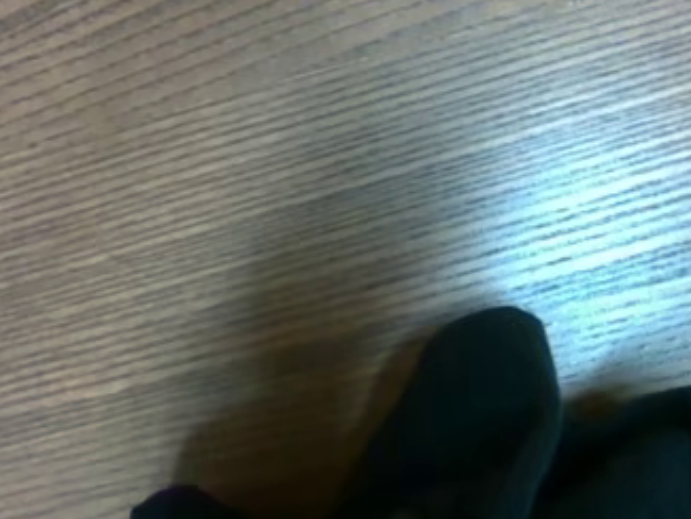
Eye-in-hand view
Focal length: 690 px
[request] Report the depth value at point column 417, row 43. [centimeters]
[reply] 21.7 centimeters.
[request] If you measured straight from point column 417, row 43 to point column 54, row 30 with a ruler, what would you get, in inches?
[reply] 4.6 inches.
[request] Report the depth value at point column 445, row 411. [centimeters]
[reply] 20.3 centimeters.
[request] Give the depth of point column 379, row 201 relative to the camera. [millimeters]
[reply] 218 millimeters.
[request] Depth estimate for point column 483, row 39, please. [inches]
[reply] 8.4 inches.
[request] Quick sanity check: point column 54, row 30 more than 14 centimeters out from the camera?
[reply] Yes.
